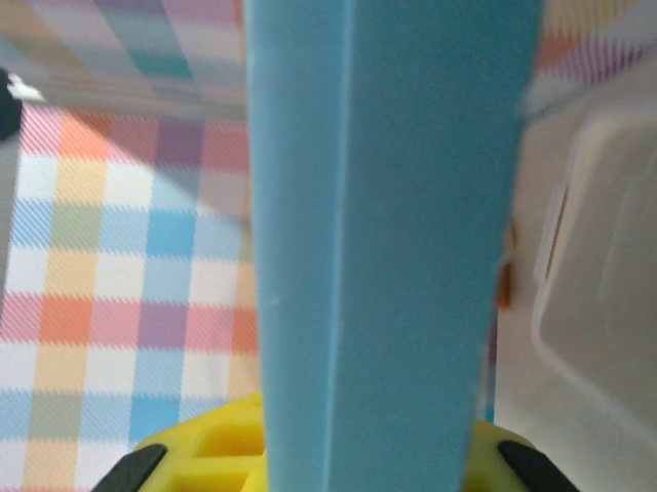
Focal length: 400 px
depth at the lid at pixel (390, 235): 44 millimetres
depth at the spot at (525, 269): 710 millimetres
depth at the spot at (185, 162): 777 millimetres
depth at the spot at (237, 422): 70 millimetres
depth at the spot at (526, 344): 691 millimetres
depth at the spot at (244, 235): 785 millimetres
